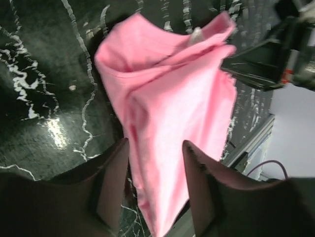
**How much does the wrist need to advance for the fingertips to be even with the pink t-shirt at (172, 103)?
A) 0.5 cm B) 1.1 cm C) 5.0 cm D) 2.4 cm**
C) 5.0 cm

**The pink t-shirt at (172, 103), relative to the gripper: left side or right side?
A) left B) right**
B) right

